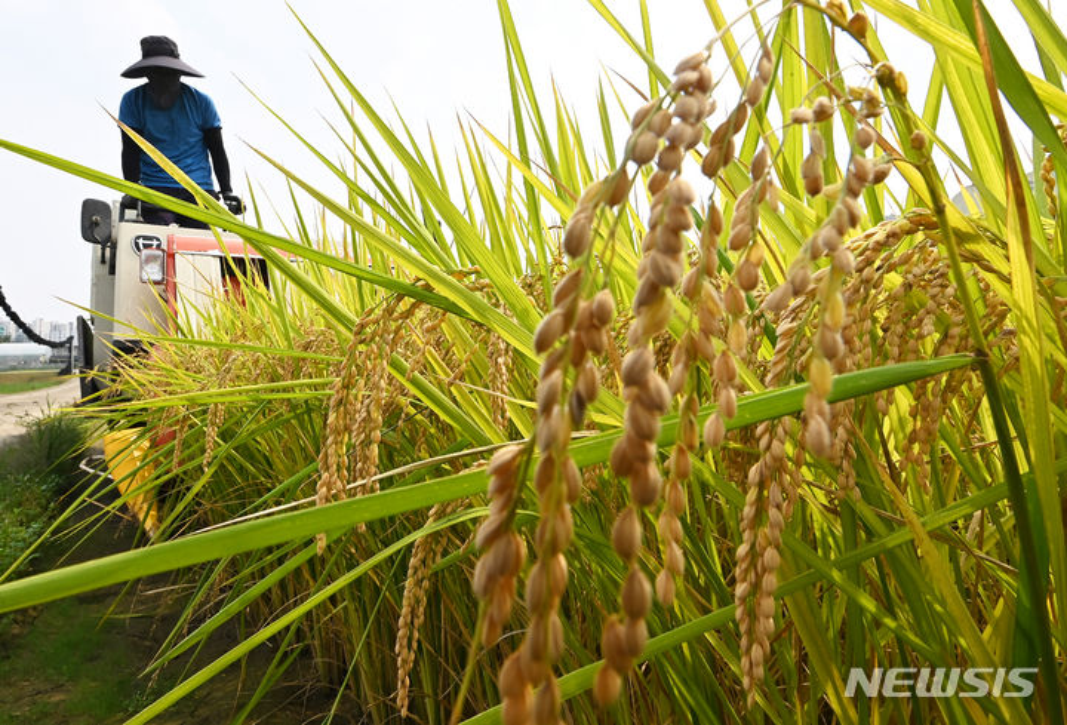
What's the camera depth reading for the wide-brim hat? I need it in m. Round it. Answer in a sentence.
I'd estimate 4.1 m.
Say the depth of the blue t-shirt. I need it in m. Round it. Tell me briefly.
Around 4.1 m.
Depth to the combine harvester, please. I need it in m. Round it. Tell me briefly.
3.4 m or so.
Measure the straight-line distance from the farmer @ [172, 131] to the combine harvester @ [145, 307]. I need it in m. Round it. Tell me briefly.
~1.0 m
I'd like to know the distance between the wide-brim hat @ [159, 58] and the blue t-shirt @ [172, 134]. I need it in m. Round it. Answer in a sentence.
I'd say 0.3 m.
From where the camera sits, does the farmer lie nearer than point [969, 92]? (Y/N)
N
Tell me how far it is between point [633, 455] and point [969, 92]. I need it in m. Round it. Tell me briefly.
0.8 m
